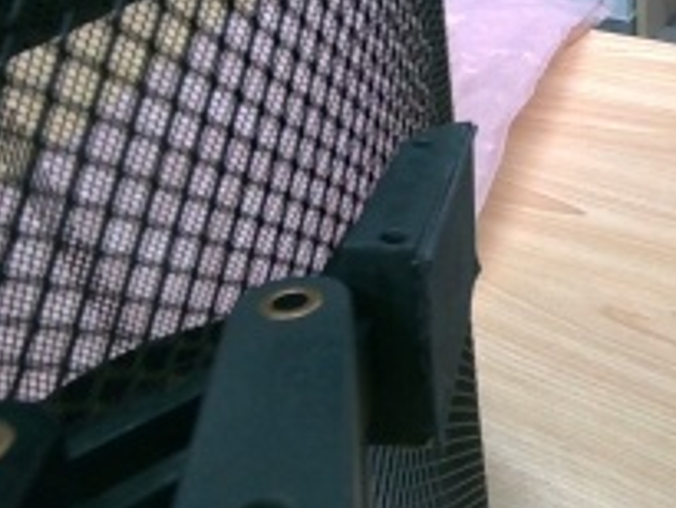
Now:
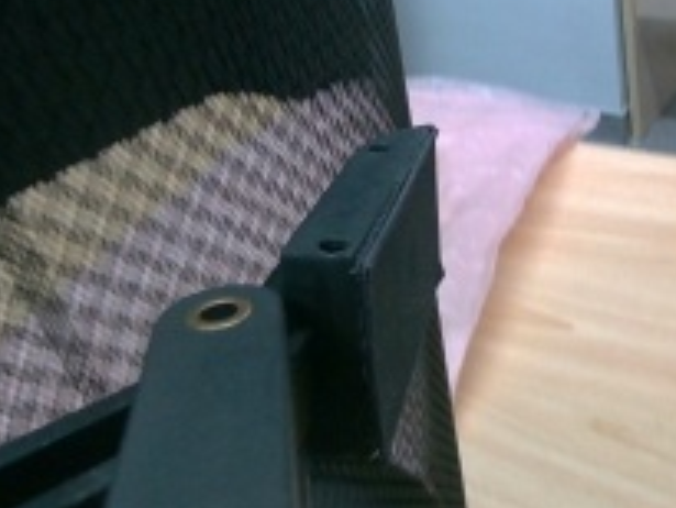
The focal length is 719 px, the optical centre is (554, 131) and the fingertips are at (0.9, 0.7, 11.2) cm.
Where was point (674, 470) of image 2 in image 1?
out of view
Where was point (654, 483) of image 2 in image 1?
[668, 370]
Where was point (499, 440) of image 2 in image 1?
[505, 322]
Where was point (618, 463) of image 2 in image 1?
[631, 349]
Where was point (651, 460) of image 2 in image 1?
[665, 347]
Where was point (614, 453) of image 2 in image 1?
[627, 339]
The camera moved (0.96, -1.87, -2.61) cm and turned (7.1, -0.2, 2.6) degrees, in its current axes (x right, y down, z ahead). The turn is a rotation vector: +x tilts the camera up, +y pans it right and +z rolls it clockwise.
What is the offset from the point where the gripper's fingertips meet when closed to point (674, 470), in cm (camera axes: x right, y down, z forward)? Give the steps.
Match in image 1: out of view, so can't triangulate
Depth: about 30.0 cm
Right of the camera = (x - centre x) * depth / focal length = (674 - 554) * 30.0 / 719 = 5.0 cm
Down from the camera = (y - centre y) * depth / focal length = (470 - 131) * 30.0 / 719 = 14.1 cm
From the fingertips = (right, down, depth) - fingertips = (5.0, 14.1, 30.0) - (0.9, 0.7, 11.2) = (4.1, 13.4, 18.8) cm
Would closing now pinch that exact spot? no
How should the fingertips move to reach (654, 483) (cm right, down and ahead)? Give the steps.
Match in image 1: (668, 370)
Lens distortion: small
Without the rotation = (668, 370) rotated by (-7.1, 0.2, -2.6) degrees = (690, 468)
Parallax in x = 690 - 654 = 36 px
Pixels from centre = 690 - 554 = 136 px
Depth = (focal length * move right - pixels from centre * move ahead) / parallax = (719 * 0.96 - 136 * (-2.61)) / 36 = (690.24 - (-354.96)) / 36 = 1045.2 / 36 = 29.0 cm
Right of the camera = (x - centre x) * depth / focal length = (654 - 554) * 29.0 / 719 = 4.0 cm
Down from the camera = (y - centre y) * depth / focal length = (483 - 131) * 29.0 / 719 = 14.2 cm
From the fingertips = (right, down, depth) - fingertips = (4.0, 14.2, 29.0) - (0.9, 0.7, 11.2) = (3.1, 13.5, 17.8) cm
Would closing now pinch that exact spot? no
